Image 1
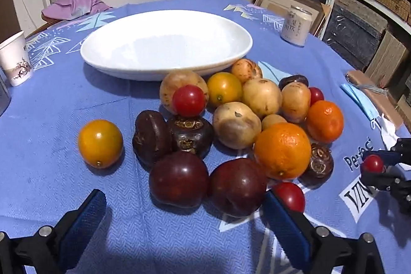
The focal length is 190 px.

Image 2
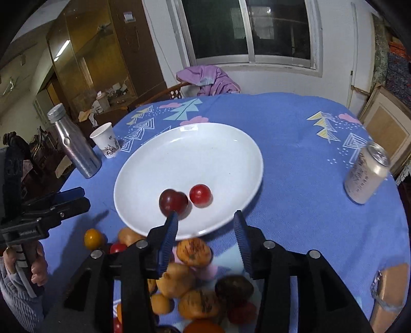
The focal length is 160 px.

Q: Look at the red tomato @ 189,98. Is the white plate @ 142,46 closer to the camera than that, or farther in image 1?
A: farther
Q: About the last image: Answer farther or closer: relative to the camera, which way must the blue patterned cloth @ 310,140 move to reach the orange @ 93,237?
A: closer
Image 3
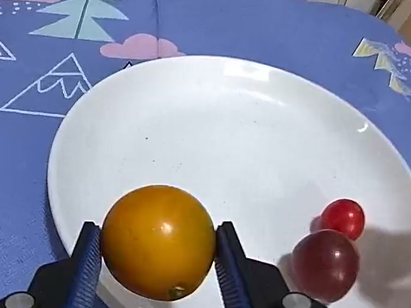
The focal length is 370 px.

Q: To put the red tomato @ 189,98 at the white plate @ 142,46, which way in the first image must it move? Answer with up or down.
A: up
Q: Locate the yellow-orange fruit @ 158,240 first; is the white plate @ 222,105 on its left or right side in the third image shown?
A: right
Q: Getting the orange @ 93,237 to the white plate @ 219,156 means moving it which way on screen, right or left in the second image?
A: right
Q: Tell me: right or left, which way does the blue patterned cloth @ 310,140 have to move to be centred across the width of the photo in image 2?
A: left
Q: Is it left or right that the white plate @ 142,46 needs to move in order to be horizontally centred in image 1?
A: right
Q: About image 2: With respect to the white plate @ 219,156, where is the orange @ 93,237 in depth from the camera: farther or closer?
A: closer
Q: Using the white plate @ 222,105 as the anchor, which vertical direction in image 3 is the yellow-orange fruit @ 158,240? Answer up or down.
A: down
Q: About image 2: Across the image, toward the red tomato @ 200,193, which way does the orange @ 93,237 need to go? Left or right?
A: right
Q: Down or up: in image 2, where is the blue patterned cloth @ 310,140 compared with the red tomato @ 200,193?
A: up
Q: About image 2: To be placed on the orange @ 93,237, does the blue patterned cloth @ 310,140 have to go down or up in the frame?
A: down
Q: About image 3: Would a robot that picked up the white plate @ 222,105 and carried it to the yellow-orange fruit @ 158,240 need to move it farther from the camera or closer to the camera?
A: closer
